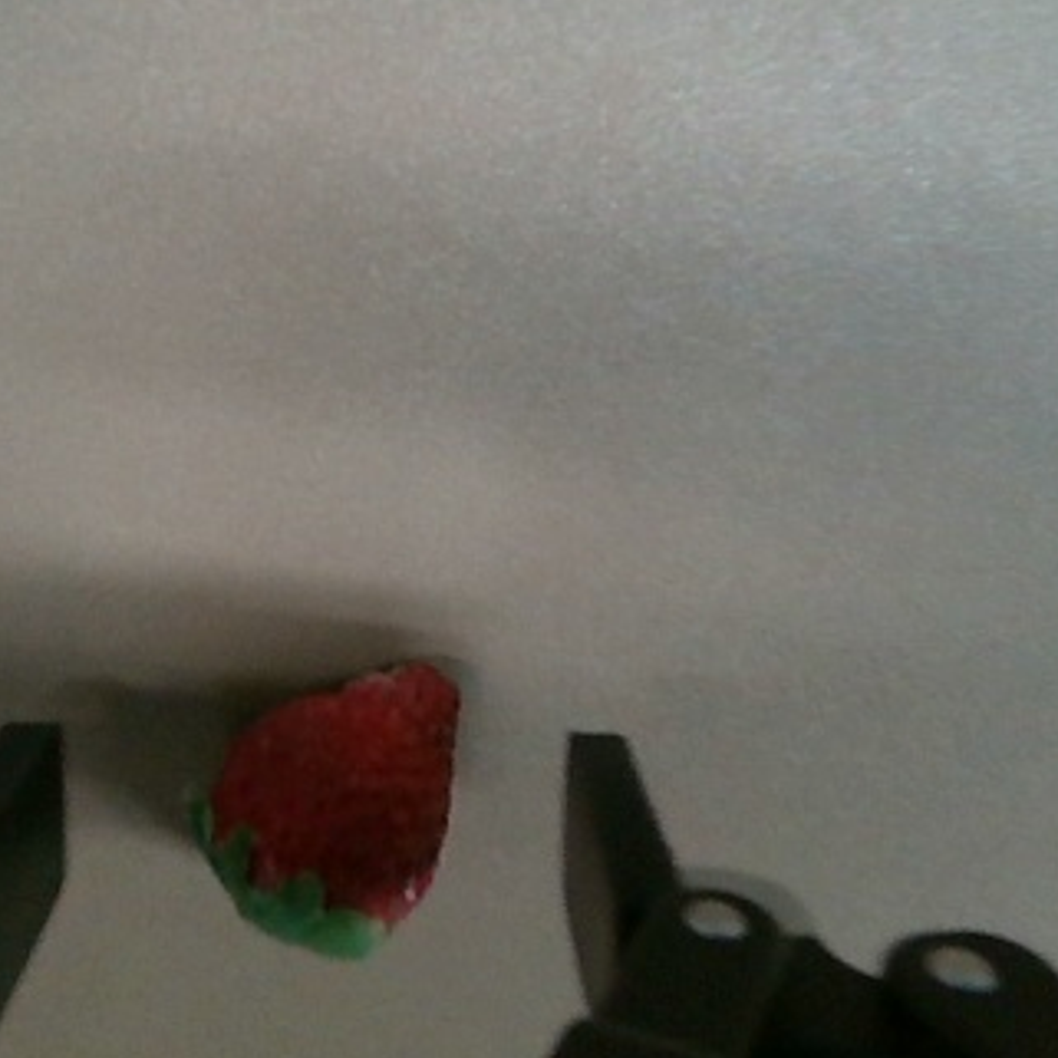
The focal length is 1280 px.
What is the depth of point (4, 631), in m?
0.16
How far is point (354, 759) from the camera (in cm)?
15.3
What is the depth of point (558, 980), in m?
0.19
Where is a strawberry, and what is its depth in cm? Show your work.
Pixel: (321, 825)
Edge pixels: (260, 927), (426, 665)
Size in pixels = sqrt((426 - 260)**2 + (927 - 665)**2) = 310 px
Real size ~ 3.7 cm
Distance from the camera = focal length * real size / size in pixels = 1280 * 3.7 / 310 = 15.3 cm
